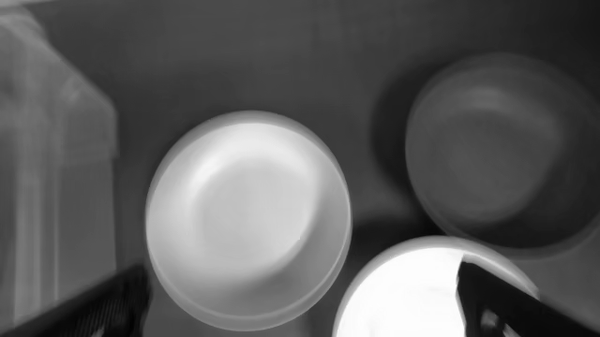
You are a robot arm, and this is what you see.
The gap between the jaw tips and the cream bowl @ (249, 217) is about 25.7 cm.
